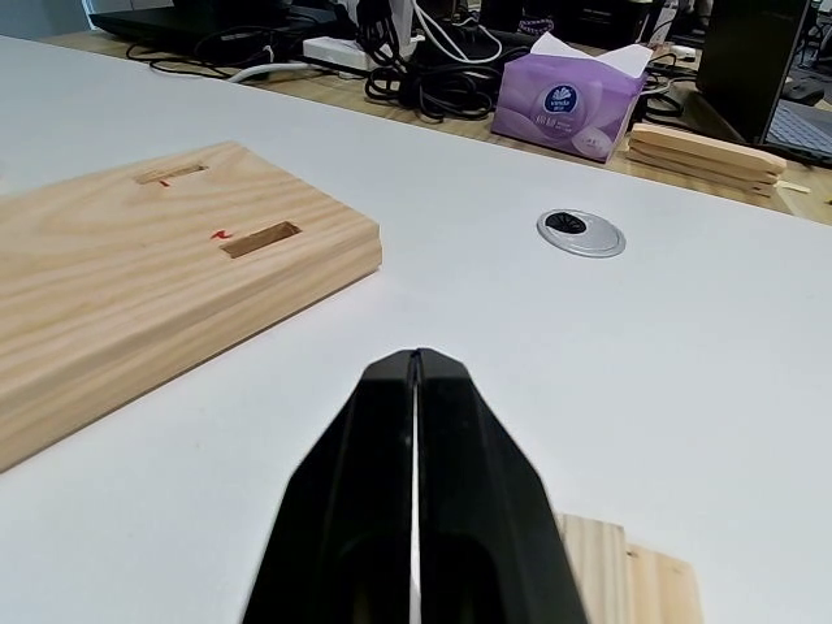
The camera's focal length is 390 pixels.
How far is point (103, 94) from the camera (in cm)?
35.7
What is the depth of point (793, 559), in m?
0.126
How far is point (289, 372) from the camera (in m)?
0.163
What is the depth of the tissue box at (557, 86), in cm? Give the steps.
Physical size ≈ 12.1 cm
Edges: (505, 72), (633, 107)
Size in pixels = √((633 - 505)² + (107 - 72)²) = 133 px
Distance from the camera = focal length × physical size / size in pixels = 390 × 12.1 / 133 = 35.5 cm
